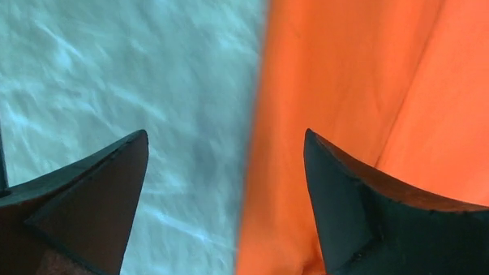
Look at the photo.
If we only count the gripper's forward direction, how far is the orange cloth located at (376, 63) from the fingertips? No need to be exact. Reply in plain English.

In the pointing direction, the distance still to close between the jaws and the orange cloth located at (376, 63) is 3 in.

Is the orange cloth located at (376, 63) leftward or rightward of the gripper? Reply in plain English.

Relative to the gripper, the orange cloth located at (376, 63) is on the right.

